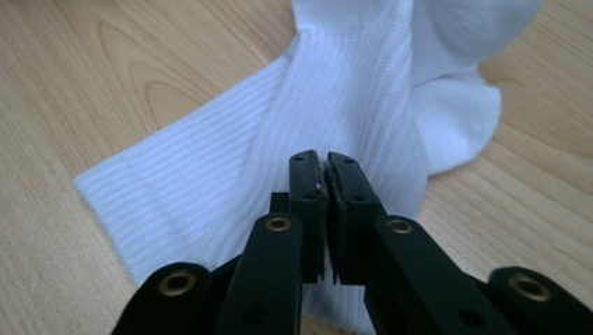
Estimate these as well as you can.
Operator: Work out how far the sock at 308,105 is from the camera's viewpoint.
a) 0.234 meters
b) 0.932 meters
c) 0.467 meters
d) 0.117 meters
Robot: d
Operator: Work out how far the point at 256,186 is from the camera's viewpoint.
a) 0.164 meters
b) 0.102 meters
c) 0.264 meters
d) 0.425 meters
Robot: b
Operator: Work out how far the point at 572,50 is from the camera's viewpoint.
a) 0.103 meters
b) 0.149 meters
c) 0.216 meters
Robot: b
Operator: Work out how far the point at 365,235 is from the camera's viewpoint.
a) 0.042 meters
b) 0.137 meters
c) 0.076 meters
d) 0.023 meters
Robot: c
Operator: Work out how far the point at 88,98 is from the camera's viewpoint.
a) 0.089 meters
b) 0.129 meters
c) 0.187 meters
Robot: b
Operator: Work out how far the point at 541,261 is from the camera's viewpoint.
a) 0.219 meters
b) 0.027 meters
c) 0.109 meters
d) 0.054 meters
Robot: c
